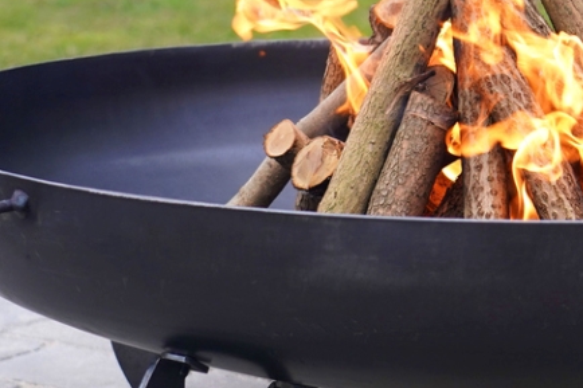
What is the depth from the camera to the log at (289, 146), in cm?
215.0
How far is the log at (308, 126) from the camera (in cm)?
226.3
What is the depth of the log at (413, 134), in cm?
207.4
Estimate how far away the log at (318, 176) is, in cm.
214.5
